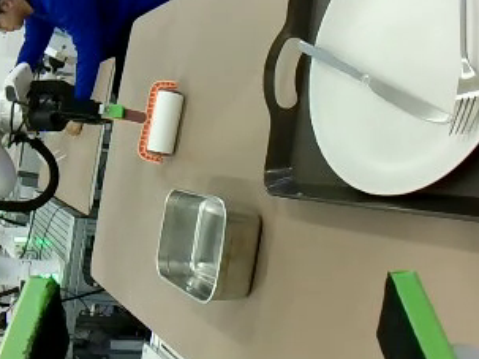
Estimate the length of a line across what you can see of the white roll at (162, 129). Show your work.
Physical span ≈ 10.5 cm
Edge pixels: (158, 153), (171, 91)
Span in pixels = √((171 − 158)² + (153 − 91)²) = 63 px
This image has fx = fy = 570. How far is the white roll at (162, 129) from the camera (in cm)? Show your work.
Depth = focal length × physical span / span in pixels = 570 × 10.5 / 63 = 95.0 cm
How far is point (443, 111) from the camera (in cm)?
45.1
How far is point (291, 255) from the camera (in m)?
0.618
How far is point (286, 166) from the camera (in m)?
0.642
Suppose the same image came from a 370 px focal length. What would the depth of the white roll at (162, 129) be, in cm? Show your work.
Depth = focal length × physical span / span in pixels = 370 × 10.5 / 63 = 61.7 cm
